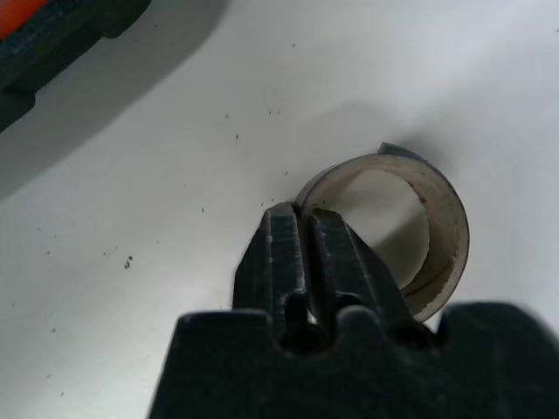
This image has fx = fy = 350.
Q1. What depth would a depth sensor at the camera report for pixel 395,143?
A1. 10.4 centimetres

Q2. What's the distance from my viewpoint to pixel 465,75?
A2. 10.5 centimetres

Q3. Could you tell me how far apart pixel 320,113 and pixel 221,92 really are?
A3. 3.1 centimetres

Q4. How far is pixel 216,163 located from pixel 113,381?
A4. 8.2 centimetres

